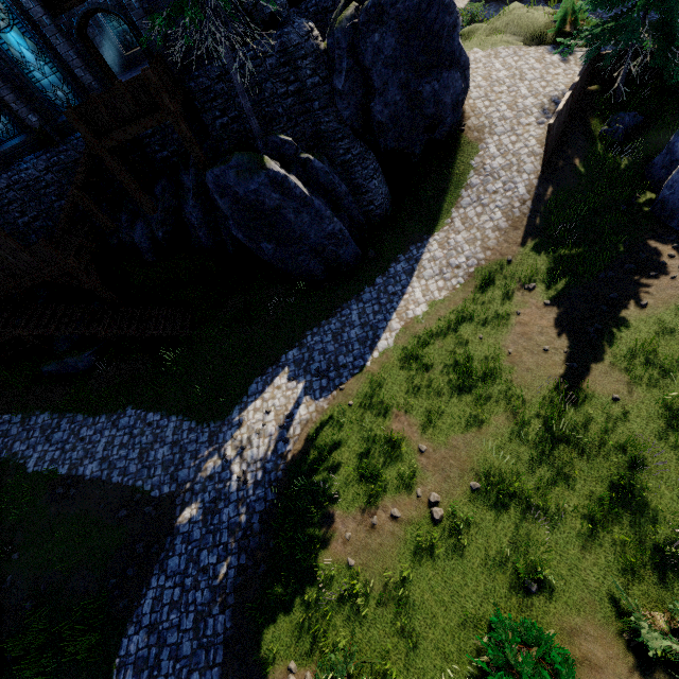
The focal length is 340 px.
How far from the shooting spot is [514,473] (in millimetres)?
9227

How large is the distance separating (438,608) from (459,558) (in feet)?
3.97

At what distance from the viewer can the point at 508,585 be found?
26.2 ft

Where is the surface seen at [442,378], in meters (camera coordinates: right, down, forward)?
(3.52, 1.32, 11.55)

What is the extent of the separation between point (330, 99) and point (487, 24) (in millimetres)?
16015

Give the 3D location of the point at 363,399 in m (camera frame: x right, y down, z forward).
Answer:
(0.84, 2.12, 12.01)

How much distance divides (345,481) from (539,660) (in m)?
5.78

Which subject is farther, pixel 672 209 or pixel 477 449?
pixel 672 209

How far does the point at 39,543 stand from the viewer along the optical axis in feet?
39.1

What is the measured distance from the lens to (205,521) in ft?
36.7

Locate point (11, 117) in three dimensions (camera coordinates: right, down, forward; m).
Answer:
(-13.21, -8.94, 13.66)

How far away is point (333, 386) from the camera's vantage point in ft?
41.7

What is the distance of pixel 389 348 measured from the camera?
1292cm

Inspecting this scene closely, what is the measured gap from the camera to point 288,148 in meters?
13.2

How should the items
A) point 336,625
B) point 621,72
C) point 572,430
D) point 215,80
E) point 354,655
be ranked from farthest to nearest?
point 621,72
point 215,80
point 572,430
point 336,625
point 354,655

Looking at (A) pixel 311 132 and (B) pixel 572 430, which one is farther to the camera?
(A) pixel 311 132

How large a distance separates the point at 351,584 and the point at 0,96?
69.6 feet

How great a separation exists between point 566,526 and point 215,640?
9580mm

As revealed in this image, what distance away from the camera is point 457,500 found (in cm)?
932

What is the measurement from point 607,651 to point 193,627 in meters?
10.0

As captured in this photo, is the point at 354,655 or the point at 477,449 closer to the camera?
the point at 354,655

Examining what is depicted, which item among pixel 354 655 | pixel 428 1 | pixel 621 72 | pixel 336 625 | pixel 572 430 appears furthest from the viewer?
pixel 621 72

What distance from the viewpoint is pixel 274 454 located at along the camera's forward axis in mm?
11820
